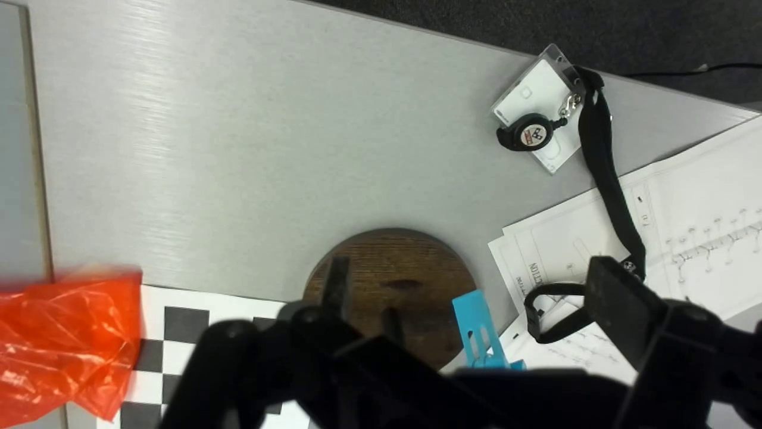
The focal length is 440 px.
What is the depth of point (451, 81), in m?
0.348
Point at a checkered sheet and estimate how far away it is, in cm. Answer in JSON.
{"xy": [186, 325], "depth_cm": 41.7}
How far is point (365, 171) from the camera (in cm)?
37.2
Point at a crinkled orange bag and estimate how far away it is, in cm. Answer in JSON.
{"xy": [75, 346], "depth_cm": 39.1}
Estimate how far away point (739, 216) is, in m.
0.417
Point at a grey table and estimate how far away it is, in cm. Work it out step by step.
Pixel: (237, 149)
Opposite edges: (40, 120), (589, 188)
Size in pixels = √((589 - 40)² + (188 - 120)²) = 553 px
Physical size ≈ 46.0 cm
Distance from the camera = focal length × physical size / size in pixels = 440 × 46.0 / 553 = 36.6 cm
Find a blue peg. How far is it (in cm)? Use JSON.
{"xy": [476, 316], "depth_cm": 29.0}
